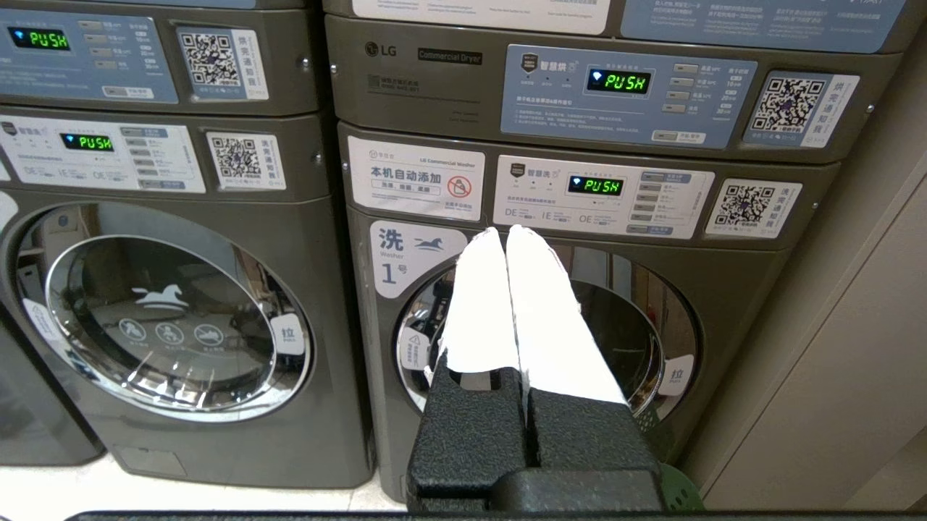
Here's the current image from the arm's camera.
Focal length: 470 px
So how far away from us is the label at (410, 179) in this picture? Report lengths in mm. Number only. 659
